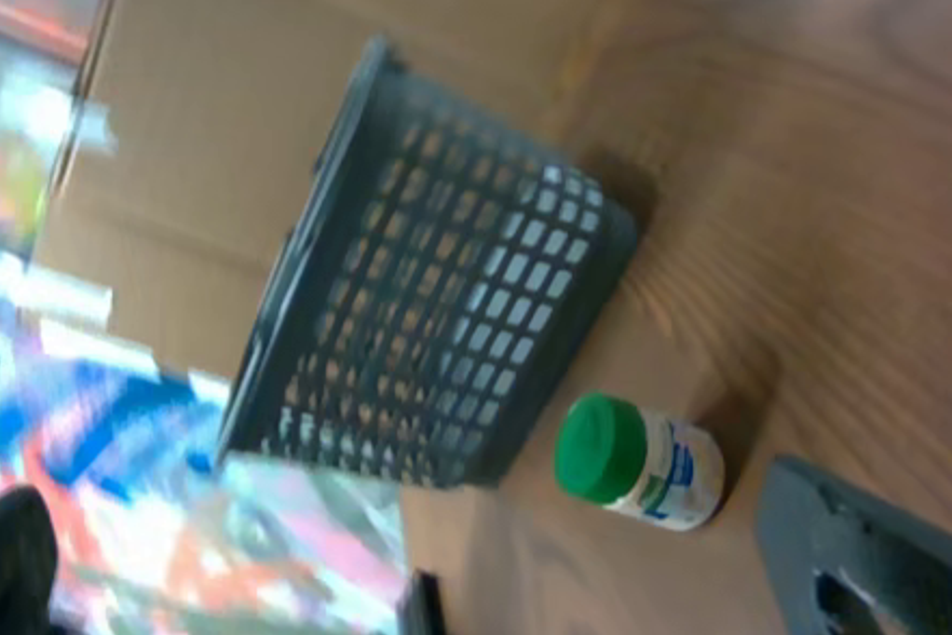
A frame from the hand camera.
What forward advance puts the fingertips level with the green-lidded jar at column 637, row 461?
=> 0.253 m
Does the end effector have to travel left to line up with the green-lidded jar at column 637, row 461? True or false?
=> false
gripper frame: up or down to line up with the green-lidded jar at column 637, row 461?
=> down
